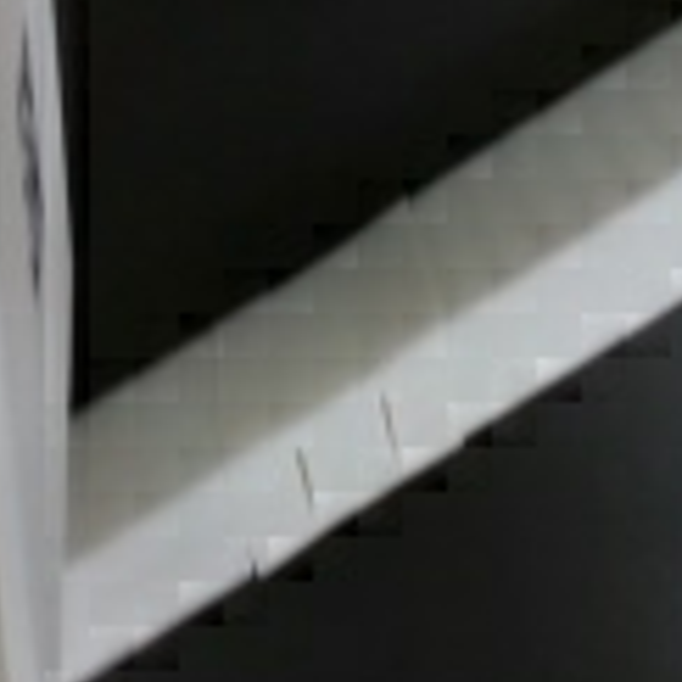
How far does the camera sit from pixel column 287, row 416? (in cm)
19.4 cm

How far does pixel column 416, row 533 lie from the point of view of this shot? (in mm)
253 mm

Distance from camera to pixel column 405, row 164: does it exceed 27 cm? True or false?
False

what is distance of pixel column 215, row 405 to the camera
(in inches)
7.9 in

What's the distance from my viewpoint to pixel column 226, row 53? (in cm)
19.1 cm

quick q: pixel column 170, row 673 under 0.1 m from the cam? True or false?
False

